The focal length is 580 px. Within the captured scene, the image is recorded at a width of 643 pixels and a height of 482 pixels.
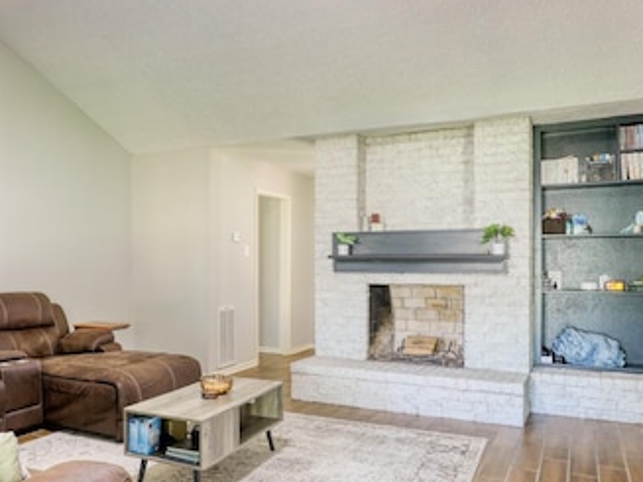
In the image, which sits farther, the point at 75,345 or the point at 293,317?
the point at 293,317

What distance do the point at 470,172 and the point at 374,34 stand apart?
1.64 m

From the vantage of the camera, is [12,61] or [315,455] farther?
[12,61]

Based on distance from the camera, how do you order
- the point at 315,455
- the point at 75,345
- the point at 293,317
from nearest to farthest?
1. the point at 315,455
2. the point at 75,345
3. the point at 293,317

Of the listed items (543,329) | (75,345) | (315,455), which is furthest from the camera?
(543,329)

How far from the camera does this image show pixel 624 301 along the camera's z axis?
5226mm

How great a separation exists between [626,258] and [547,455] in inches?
86.0

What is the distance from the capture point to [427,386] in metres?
4.67

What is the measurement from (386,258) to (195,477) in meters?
2.92

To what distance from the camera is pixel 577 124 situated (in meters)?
5.20

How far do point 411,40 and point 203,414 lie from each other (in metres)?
2.95

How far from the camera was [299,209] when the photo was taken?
26.4ft

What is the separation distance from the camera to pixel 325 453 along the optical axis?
361 centimetres

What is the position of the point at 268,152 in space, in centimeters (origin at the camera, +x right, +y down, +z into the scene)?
(-62, -97, 645)

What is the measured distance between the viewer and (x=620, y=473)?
11.5ft

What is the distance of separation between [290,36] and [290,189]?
11.5 ft

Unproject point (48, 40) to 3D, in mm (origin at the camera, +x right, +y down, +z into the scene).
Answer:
(-2346, -1714, 4781)

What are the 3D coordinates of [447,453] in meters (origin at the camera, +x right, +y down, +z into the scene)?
(0.78, 1.35, 3.72)

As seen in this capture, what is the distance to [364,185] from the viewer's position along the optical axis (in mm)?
5621

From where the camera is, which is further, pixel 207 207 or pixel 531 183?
pixel 207 207

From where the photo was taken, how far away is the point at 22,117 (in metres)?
5.05

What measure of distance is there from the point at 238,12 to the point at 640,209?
3.63 meters

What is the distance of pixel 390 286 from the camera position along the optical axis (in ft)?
18.3
